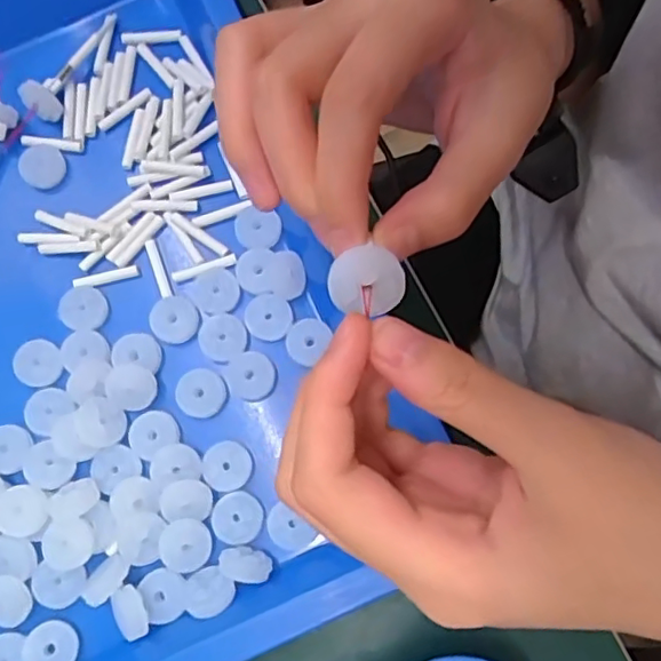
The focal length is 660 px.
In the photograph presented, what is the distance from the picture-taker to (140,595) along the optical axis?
0.265 meters

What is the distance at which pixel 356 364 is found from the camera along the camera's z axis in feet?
0.517

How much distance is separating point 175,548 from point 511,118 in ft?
0.672

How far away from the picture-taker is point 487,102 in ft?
0.639

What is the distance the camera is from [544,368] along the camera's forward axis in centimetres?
44.0

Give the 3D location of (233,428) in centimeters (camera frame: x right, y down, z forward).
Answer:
(-4.2, 4.3, 28.6)

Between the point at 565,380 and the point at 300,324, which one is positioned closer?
the point at 300,324

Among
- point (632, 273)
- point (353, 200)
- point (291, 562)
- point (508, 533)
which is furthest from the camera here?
point (632, 273)

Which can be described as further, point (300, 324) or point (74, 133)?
point (74, 133)

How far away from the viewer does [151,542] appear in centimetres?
26.9

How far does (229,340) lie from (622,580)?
0.185 m

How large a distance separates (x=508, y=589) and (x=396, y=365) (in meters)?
0.058

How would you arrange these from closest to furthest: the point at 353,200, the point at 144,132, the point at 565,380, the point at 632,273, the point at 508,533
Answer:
the point at 508,533 → the point at 353,200 → the point at 144,132 → the point at 632,273 → the point at 565,380

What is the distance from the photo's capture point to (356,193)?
6.84 inches

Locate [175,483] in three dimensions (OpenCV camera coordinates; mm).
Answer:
(-63, 62, 268)

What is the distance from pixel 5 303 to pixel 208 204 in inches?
4.21

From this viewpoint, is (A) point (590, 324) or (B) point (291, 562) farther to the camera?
(A) point (590, 324)

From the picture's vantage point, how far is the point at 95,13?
0.333 metres

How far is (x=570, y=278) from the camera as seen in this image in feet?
1.357

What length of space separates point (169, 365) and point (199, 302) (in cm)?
3.1

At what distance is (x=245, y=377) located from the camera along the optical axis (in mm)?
288

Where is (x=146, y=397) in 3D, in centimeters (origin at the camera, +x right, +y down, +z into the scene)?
(-8.0, 2.9, 28.7)

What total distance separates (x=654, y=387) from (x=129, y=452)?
32.4 centimetres
